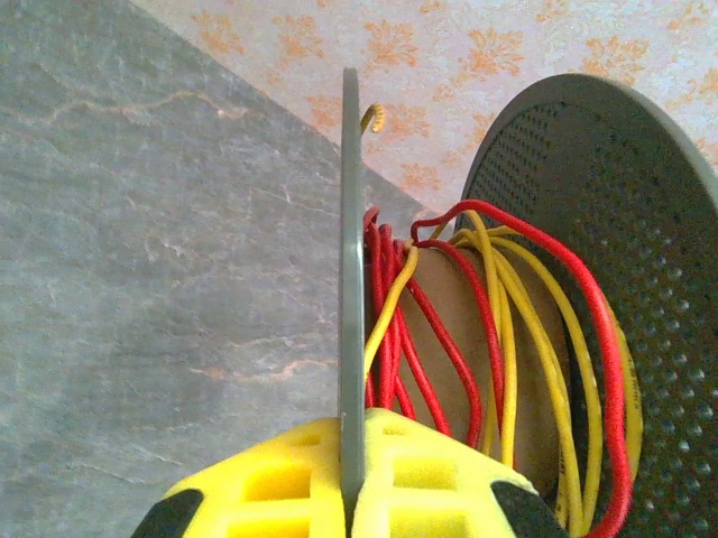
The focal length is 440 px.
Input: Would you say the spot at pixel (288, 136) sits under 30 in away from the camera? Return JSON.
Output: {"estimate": true}
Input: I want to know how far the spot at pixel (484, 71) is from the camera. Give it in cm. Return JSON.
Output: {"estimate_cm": 41.1}
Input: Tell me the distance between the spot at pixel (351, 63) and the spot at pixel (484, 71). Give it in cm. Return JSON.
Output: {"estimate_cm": 13.1}
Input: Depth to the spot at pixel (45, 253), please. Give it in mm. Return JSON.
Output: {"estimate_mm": 373}
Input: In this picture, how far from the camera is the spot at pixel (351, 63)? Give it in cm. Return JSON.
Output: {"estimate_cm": 44.7}
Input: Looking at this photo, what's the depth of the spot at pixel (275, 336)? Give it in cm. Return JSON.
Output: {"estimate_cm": 46.5}
